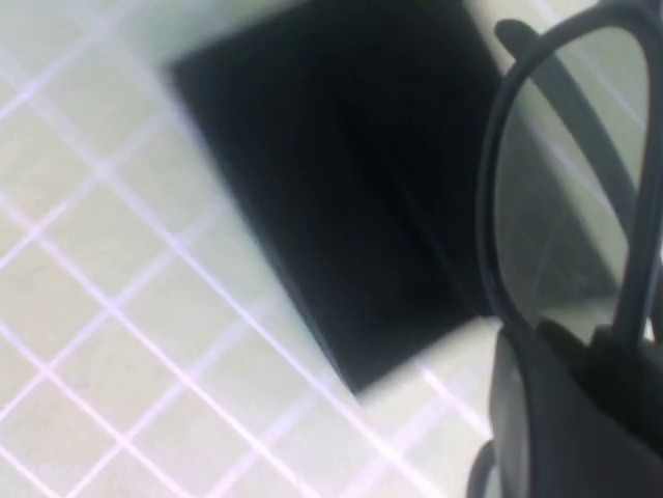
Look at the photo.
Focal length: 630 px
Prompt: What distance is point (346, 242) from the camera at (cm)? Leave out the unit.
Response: 26.9

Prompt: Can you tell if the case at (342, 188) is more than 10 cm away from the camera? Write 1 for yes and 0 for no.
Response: 1

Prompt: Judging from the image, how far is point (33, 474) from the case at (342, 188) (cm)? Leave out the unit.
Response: 19.2

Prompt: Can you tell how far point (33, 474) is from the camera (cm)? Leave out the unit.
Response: 29.0

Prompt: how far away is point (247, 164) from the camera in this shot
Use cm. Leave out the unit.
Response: 26.6

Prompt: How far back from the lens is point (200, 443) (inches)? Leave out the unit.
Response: 11.6

